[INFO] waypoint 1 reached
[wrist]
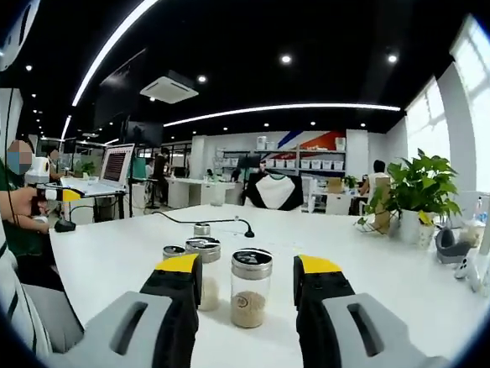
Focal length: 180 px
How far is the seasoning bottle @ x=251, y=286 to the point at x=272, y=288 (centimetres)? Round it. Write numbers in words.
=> fifteen centimetres
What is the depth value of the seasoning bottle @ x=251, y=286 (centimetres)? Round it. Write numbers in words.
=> twenty centimetres
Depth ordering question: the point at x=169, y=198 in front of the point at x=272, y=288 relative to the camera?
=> no
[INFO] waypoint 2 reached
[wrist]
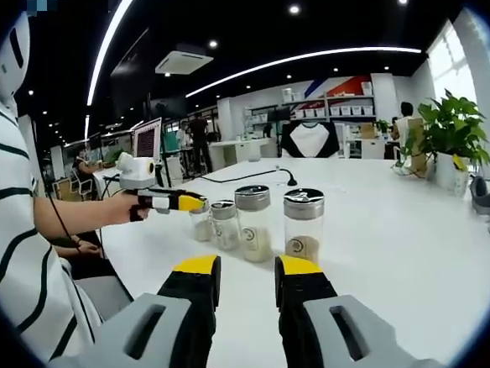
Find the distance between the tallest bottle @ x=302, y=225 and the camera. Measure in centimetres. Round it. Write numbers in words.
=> twenty-one centimetres
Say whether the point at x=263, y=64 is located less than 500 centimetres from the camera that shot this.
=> yes
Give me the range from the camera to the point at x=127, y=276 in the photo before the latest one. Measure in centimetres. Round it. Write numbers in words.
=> twenty-eight centimetres
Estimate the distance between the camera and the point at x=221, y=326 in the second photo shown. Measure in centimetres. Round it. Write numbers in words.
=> sixteen centimetres
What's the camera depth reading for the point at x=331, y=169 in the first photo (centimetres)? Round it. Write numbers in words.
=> four hundred forty-eight centimetres
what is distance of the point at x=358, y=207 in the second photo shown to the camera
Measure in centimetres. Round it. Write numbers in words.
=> thirty-nine centimetres
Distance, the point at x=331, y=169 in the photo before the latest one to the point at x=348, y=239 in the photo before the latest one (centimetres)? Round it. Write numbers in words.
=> four hundred forty-three centimetres
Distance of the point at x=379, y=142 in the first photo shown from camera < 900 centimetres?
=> yes
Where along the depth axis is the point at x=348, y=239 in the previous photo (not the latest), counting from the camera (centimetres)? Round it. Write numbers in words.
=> fifty-seven centimetres
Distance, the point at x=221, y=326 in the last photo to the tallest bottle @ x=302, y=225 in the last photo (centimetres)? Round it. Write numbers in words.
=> sixteen centimetres
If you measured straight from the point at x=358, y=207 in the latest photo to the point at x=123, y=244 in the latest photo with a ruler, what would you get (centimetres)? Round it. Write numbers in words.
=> sixty-one centimetres
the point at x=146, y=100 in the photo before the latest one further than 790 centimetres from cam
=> no
